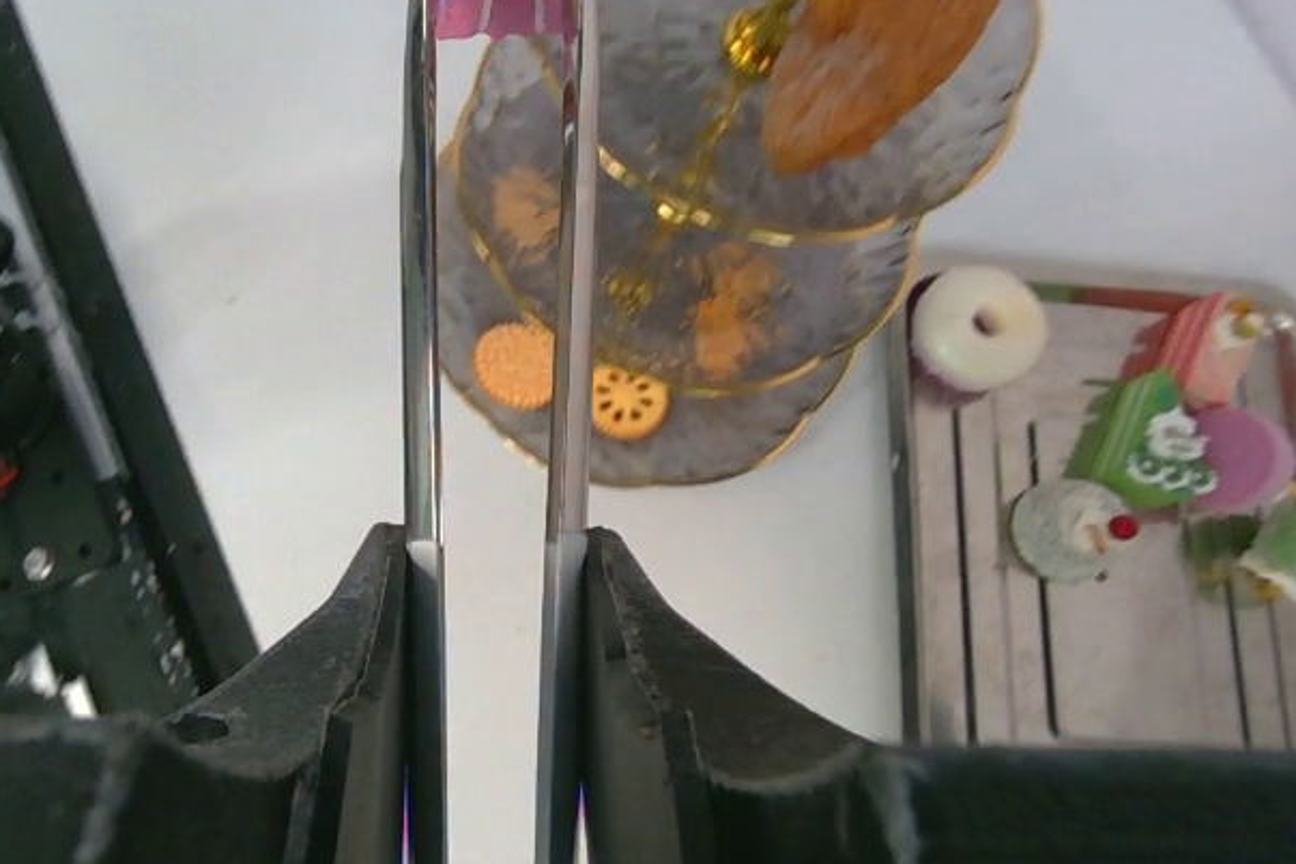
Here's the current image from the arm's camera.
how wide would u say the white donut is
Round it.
7cm
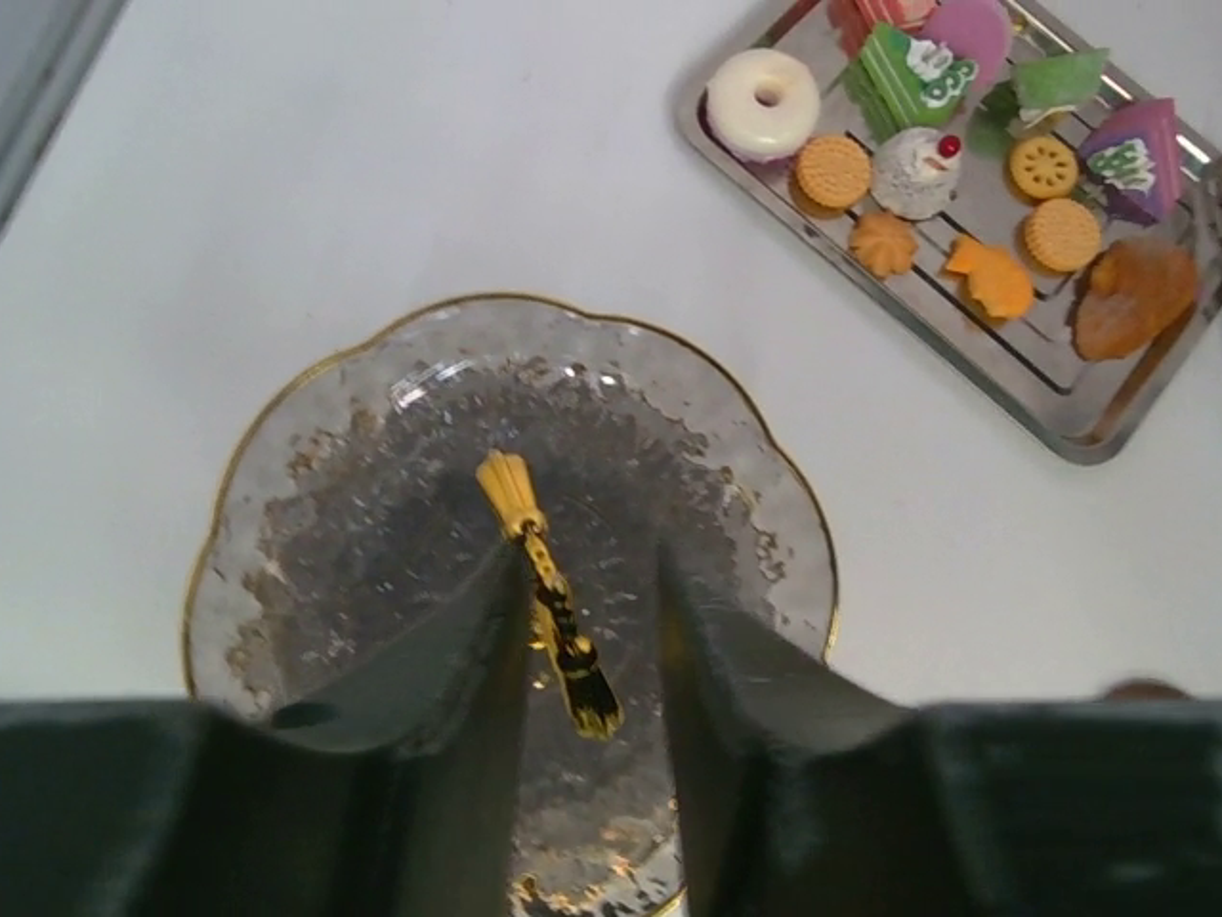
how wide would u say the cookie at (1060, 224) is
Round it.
5cm
